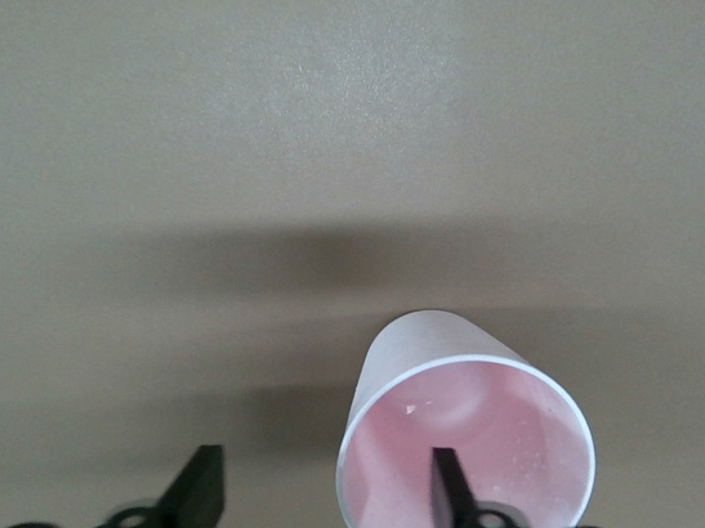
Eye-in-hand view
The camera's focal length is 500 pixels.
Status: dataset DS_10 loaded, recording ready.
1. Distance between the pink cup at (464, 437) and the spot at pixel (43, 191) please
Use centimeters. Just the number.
20.2
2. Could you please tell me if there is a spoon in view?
No, there is no spoon in view.
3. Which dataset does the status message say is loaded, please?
DS_10
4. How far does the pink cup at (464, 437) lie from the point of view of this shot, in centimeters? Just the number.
21.6
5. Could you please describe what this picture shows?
A cup that is white outside and pink inside lies on a plain greyish-beige surface, with two black gripper fingers at the bottom edge, one of them overlapping the cup's opening.
